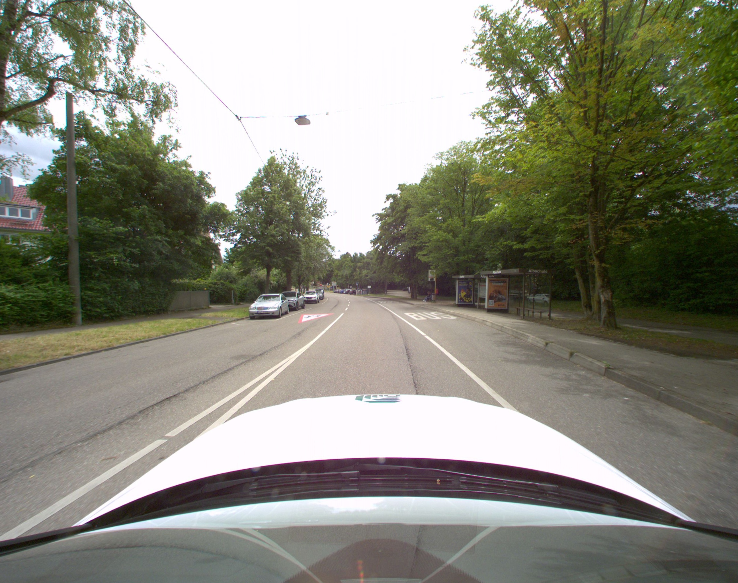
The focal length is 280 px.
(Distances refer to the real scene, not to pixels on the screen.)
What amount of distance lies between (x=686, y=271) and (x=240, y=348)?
61.3 feet

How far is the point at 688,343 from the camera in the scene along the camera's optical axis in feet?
23.7

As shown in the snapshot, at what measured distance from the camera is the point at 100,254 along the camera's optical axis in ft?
39.0

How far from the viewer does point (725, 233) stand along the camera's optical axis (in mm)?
11436

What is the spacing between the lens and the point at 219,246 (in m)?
19.6

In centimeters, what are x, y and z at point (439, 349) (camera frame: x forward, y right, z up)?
(695, 165, -148)

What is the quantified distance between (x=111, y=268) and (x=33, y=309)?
3.00 metres

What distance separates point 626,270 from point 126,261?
83.3ft

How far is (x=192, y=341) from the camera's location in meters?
8.83

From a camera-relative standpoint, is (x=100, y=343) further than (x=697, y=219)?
No

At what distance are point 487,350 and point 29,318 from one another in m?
15.3

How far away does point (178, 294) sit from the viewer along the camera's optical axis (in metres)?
17.1

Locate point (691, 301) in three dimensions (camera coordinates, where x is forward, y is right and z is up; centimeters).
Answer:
(1231, 1416, -53)

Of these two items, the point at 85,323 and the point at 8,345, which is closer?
the point at 8,345

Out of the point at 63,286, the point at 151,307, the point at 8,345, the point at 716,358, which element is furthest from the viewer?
the point at 151,307

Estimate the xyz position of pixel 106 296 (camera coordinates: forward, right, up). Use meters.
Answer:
(12.53, -12.15, -0.31)

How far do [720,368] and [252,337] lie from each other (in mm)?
11457

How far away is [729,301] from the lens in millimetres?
11666

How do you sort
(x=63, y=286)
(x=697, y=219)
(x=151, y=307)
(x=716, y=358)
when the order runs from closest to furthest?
(x=716, y=358), (x=63, y=286), (x=697, y=219), (x=151, y=307)

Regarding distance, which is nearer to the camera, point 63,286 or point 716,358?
point 716,358

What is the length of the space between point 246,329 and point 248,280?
21942mm

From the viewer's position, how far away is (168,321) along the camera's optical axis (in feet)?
39.2

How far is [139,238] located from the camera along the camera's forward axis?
577 inches
